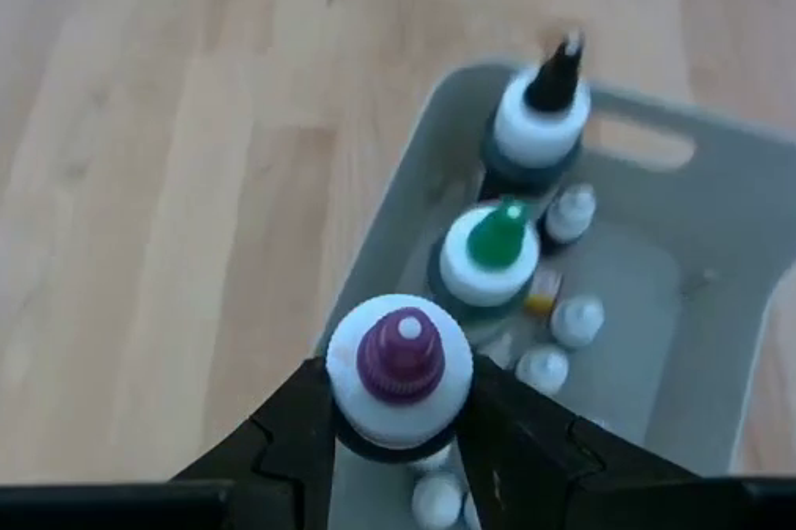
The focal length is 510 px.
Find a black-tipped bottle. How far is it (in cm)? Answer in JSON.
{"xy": [538, 120], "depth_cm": 16.1}
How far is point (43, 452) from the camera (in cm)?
24.5
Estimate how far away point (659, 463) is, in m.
0.06
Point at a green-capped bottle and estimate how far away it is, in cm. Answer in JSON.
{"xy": [491, 250], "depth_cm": 14.6}
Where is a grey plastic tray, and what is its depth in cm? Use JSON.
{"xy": [763, 228], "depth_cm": 18.8}
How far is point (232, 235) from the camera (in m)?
0.27
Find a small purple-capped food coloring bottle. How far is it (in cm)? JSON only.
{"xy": [397, 370], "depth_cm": 8.1}
